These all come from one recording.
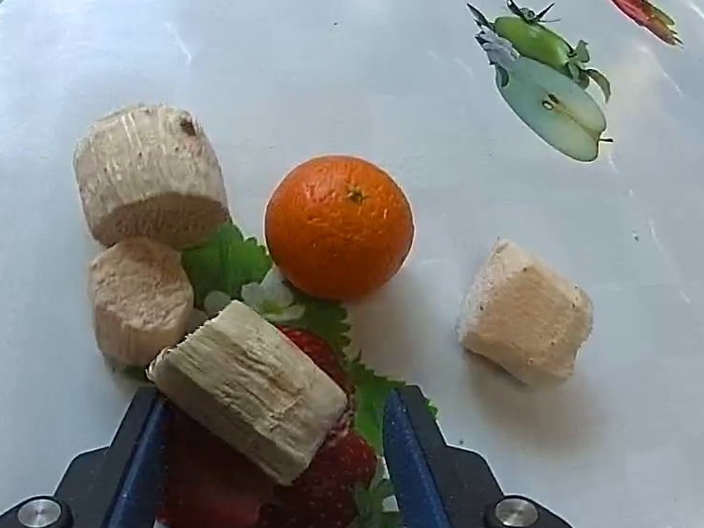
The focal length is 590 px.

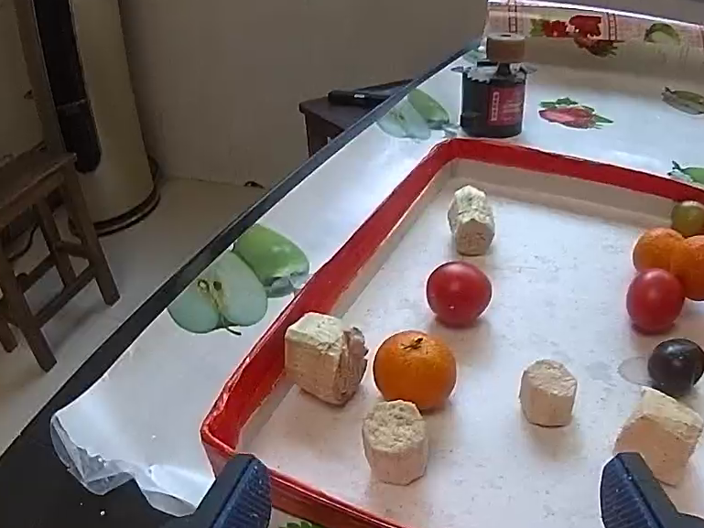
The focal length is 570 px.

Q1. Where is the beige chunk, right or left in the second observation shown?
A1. right

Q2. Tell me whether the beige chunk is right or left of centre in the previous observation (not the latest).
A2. left

